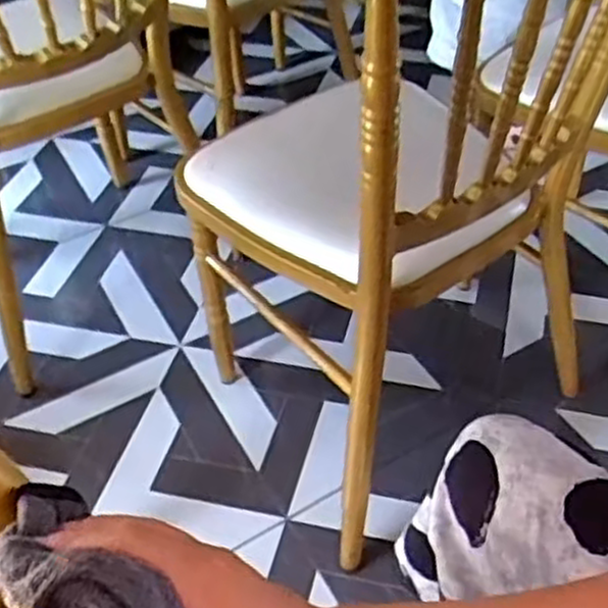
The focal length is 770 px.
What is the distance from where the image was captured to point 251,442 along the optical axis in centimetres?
124.4

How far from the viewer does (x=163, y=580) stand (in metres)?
0.358

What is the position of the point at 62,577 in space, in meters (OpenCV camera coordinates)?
(-0.102, 0.116, 0.349)

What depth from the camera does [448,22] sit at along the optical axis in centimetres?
150.8

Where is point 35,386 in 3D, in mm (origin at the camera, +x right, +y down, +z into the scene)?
(-438, 133, 1335)

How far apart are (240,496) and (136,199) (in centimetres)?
74.0

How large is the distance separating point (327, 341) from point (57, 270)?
2.017 ft

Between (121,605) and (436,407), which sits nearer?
(121,605)

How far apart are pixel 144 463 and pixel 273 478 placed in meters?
0.203

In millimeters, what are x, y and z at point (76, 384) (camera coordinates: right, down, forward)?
(-381, 133, 1363)

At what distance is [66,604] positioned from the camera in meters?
0.345

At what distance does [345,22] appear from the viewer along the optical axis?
5.475 ft

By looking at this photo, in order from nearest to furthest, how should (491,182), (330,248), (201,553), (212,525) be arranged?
(201,553) → (491,182) → (330,248) → (212,525)

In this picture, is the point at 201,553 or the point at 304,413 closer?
the point at 201,553

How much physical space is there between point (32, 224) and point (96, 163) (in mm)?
282

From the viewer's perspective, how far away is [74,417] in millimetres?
1316

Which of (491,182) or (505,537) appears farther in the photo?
(491,182)

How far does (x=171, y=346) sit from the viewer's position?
1.392m

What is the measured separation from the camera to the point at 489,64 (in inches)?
47.25

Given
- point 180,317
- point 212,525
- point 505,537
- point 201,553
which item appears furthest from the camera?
point 180,317

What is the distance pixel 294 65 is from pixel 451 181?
137.7 cm

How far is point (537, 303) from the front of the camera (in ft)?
4.503

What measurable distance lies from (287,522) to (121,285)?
58.5 centimetres
